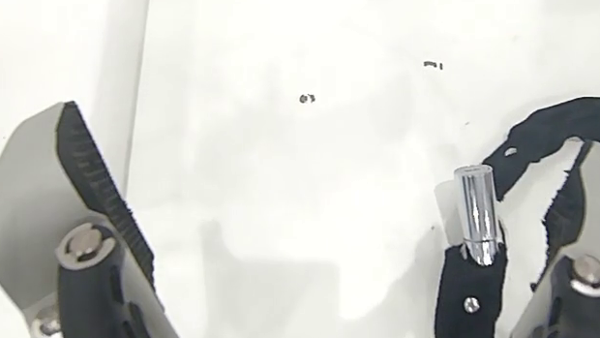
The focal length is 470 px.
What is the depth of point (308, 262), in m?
0.251
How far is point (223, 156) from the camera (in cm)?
27.0
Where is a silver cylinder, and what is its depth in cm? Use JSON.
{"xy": [476, 185], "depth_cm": 22.8}
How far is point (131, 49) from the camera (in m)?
0.276
